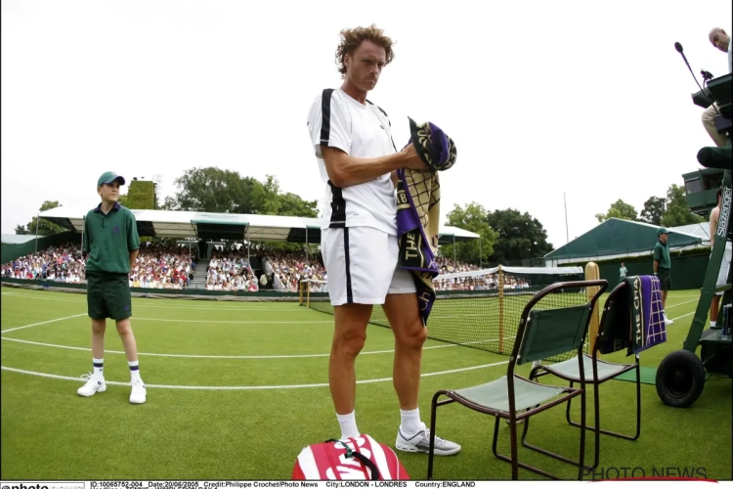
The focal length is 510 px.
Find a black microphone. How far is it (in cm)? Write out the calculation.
Pixel: (693, 74)
Edges: (675, 42), (717, 112)
Apparent size = √((717 - 675)² + (112 - 42)²) = 82 px
True size ≈ 44.1 cm
Distance = focal length × true size / apparent size = 510 × 44.1 / 82 = 274.3 cm
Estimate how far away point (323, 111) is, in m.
2.895
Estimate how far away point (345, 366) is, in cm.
298.9
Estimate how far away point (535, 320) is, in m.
2.671
